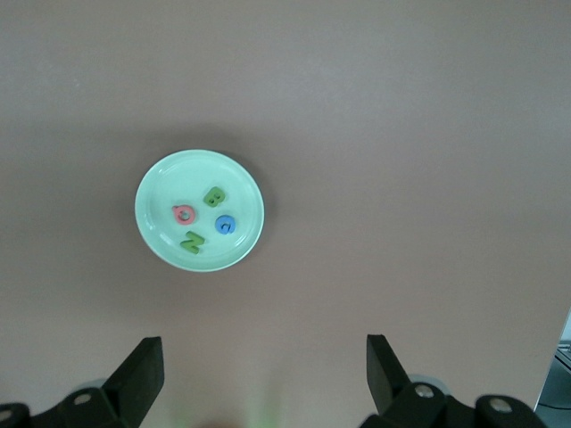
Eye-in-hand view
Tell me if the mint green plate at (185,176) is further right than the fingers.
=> No.
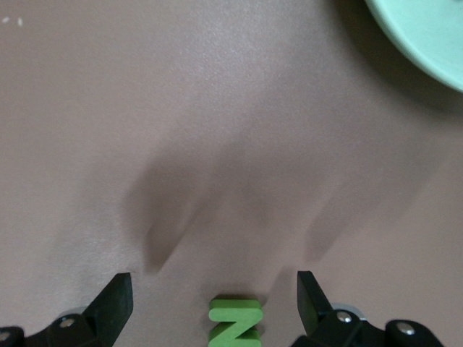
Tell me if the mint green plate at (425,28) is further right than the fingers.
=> Yes.
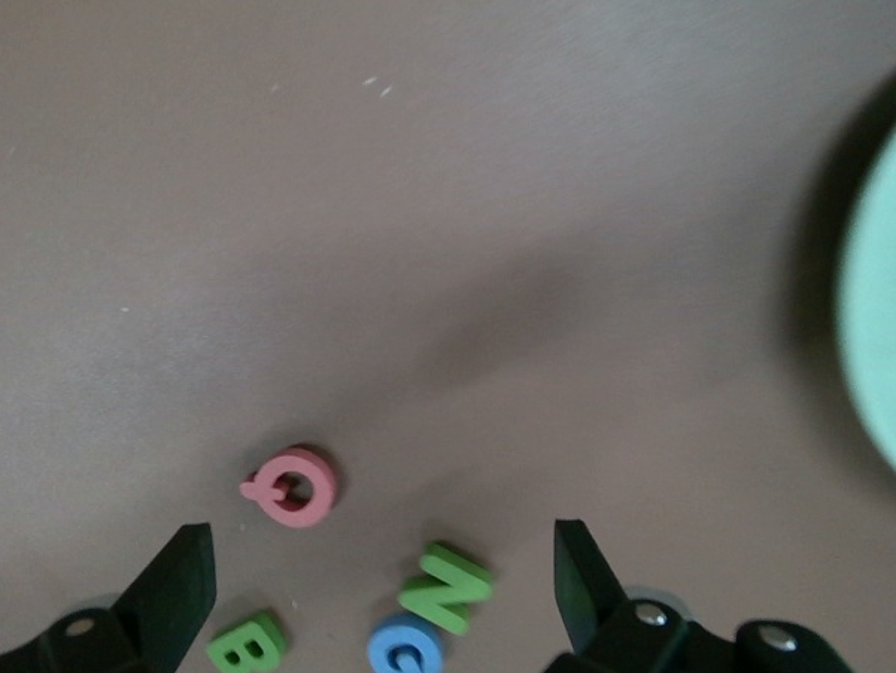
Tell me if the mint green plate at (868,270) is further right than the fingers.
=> Yes.
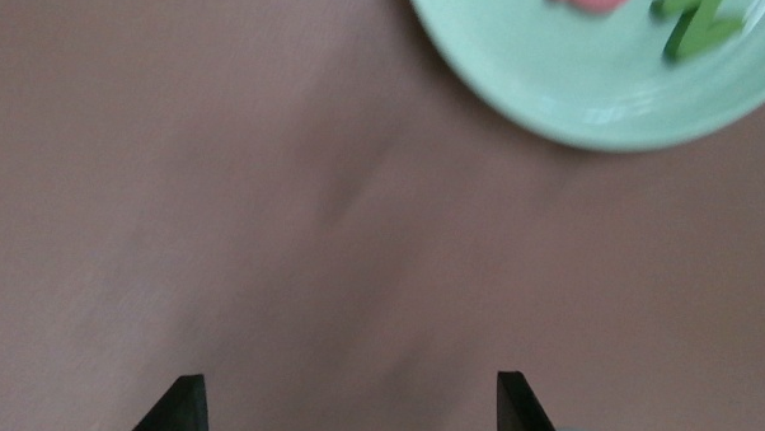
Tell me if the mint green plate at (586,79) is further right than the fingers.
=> Yes.
